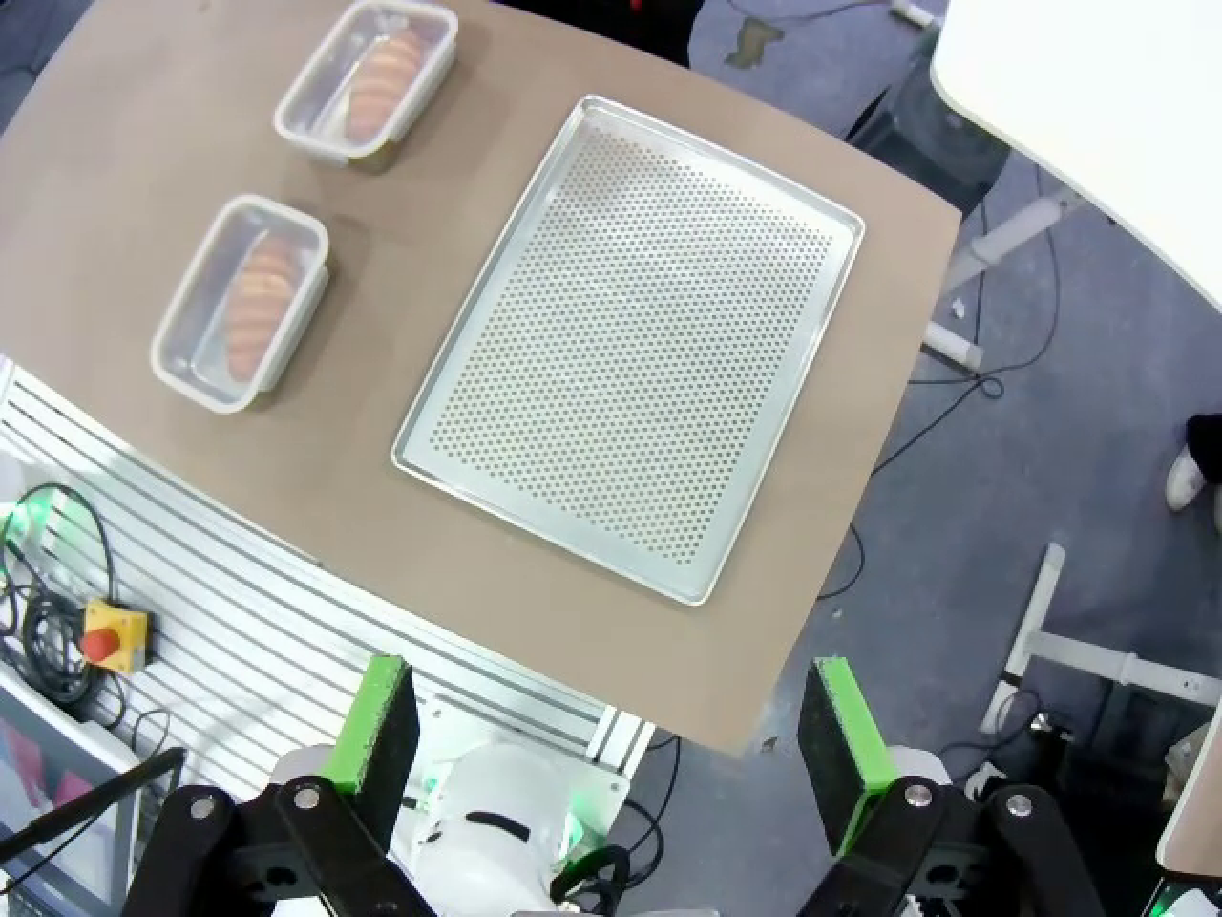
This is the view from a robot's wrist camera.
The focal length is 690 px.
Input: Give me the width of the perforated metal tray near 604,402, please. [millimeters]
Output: 308
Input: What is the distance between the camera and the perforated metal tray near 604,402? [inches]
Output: 24.0
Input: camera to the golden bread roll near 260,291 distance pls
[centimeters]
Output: 57.7
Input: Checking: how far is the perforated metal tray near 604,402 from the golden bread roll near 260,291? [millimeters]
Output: 343
